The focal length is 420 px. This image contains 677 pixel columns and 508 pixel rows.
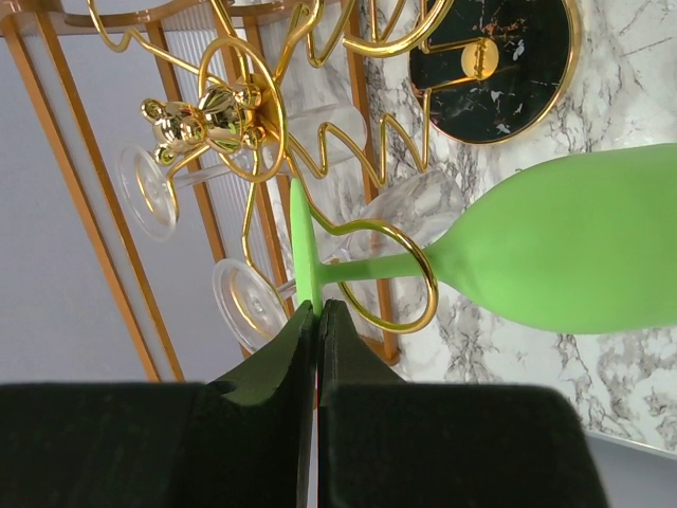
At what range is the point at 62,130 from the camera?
15.51 inches

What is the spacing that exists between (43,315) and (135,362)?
144mm

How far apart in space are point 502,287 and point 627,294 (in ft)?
0.14

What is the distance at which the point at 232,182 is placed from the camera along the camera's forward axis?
1.709ft

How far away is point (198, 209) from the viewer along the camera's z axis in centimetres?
55.3

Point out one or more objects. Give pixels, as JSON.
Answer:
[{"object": "wine glass rack", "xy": [227, 116]}, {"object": "green wine glass", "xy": [571, 254]}]

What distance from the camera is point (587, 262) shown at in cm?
14.6

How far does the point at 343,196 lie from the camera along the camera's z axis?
1.918ft

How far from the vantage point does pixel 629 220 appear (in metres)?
0.14

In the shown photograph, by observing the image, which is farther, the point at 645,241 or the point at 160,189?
the point at 160,189

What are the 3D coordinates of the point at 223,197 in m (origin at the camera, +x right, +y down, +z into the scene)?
(-0.152, -0.080, 0.531)

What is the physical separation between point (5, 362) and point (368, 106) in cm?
55.7

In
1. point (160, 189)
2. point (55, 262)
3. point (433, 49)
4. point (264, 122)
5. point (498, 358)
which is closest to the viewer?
point (264, 122)

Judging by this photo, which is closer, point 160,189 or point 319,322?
point 319,322

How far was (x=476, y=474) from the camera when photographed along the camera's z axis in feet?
0.10

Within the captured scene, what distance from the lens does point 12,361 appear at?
527 millimetres

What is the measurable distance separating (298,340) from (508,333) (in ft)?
1.48

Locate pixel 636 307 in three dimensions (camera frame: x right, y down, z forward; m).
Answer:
(0.107, 0.017, 0.150)
